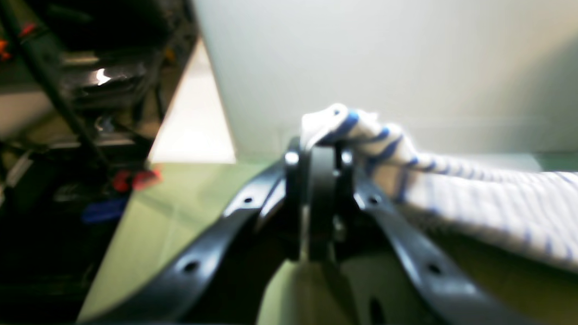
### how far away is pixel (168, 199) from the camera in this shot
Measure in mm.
617 millimetres

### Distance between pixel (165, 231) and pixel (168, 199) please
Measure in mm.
79 millimetres

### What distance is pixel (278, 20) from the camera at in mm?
471 millimetres

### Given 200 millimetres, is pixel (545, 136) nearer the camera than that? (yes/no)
no

